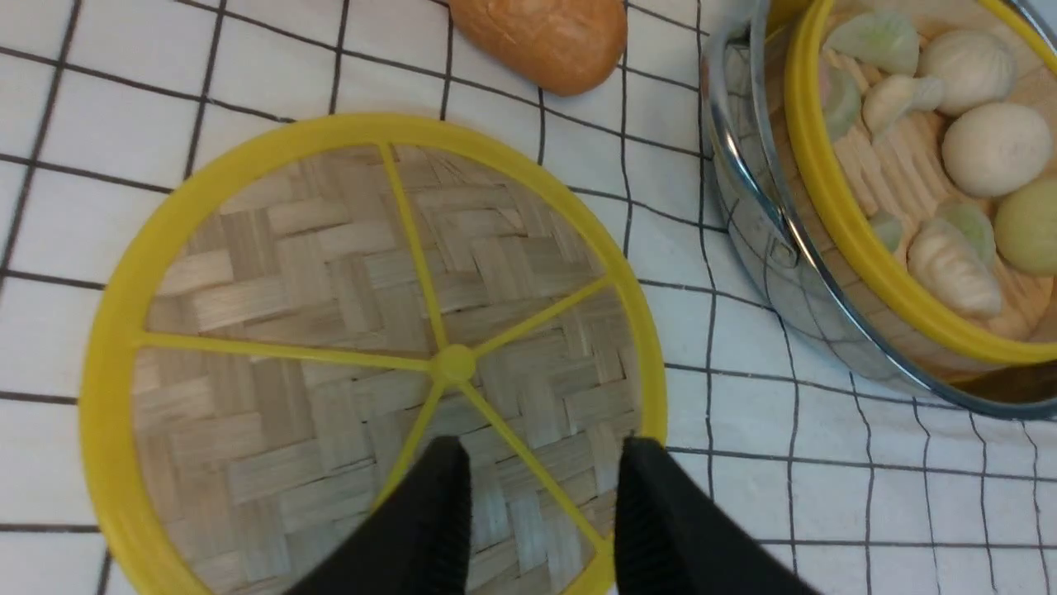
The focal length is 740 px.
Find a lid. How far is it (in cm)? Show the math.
Pixel: (372, 330)
Edges: (86, 354), (661, 354)
Span in the image = 661 - 86 = 575 px
Actual span: about 21.2 cm
Distance = focal length * actual span / span in the image = 740 * 21.2 / 575 = 27.3 cm
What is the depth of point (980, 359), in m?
0.334
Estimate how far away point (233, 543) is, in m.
0.228
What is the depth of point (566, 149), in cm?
35.2
